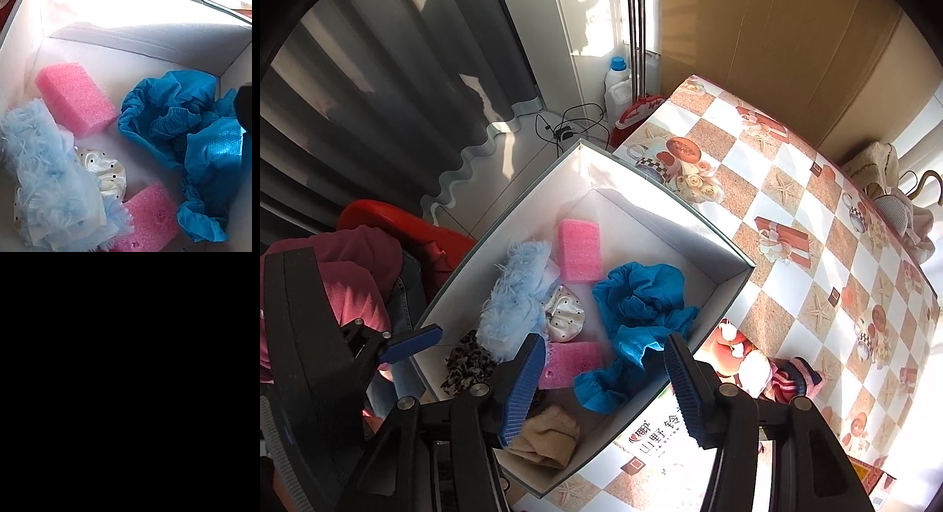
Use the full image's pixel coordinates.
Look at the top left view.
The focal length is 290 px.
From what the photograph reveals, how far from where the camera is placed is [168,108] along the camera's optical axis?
0.241 metres

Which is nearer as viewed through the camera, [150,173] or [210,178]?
[210,178]

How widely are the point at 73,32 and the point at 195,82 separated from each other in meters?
0.133

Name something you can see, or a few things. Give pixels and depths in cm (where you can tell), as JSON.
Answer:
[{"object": "white open box", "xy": [250, 28], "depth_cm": 23.1}, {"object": "crumpled blue cloth", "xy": [185, 133]}]

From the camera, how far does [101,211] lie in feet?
0.513

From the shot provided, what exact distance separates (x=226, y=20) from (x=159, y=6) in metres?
0.059

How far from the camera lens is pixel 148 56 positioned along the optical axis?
0.997ft

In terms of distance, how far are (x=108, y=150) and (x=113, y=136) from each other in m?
0.013

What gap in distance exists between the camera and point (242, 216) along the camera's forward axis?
7.86 inches

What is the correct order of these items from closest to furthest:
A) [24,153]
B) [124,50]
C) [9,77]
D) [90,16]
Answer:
[24,153], [9,77], [90,16], [124,50]

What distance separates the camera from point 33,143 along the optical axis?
0.180 meters

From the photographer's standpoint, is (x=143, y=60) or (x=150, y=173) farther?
(x=143, y=60)

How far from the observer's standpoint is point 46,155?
176 mm

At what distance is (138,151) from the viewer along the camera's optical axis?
263 mm

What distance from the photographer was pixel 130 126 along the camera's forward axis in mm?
253

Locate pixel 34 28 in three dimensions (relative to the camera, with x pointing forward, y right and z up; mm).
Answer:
(251, -82, 95)

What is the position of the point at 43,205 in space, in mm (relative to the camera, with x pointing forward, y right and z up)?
(140, -42, -40)

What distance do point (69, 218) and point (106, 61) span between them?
0.631 ft
